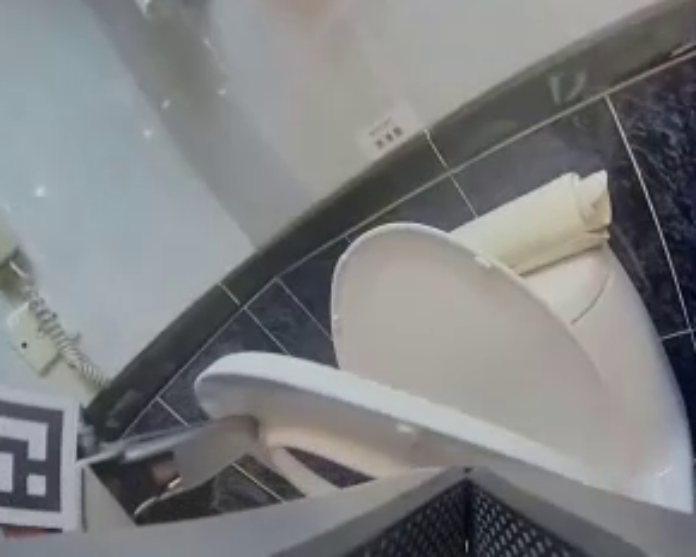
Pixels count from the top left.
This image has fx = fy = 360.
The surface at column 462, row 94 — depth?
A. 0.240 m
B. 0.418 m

B.

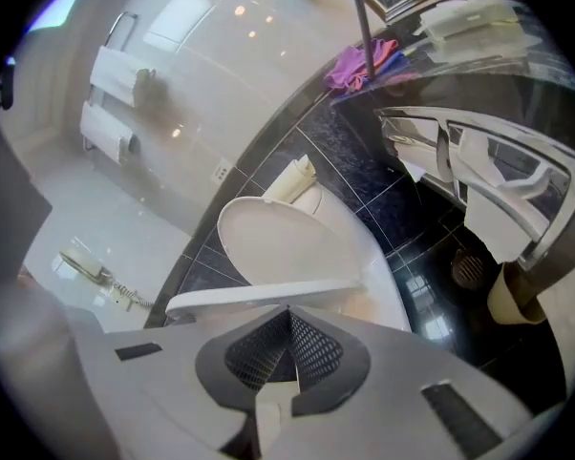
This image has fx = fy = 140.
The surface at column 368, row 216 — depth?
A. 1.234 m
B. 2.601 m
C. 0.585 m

C.

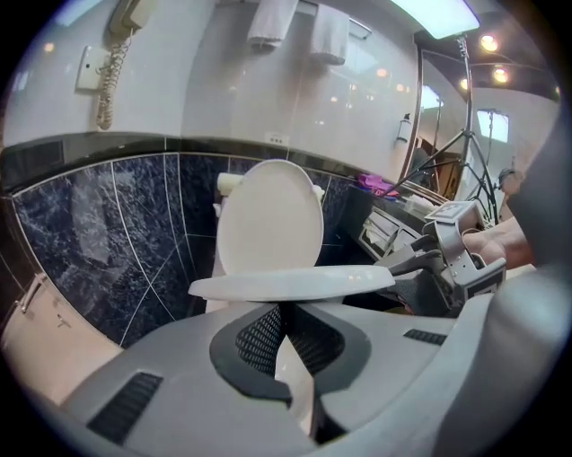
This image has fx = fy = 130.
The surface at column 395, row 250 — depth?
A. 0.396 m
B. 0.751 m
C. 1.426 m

A.

